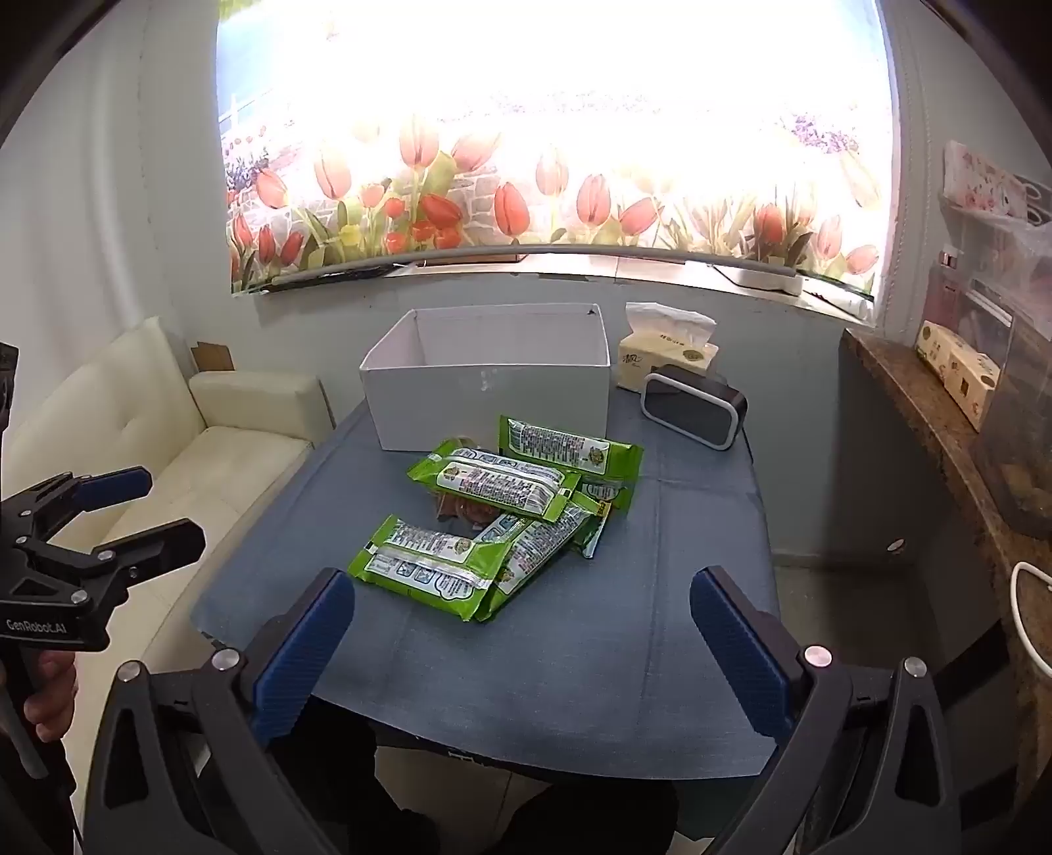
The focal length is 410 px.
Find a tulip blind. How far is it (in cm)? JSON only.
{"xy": [411, 125], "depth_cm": 52.6}
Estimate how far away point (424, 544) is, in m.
0.356
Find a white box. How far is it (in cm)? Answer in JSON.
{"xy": [444, 372], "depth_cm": 43.2}
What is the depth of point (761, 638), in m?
0.071
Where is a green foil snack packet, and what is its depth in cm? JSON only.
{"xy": [524, 488], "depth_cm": 36.1}
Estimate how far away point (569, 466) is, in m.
0.402
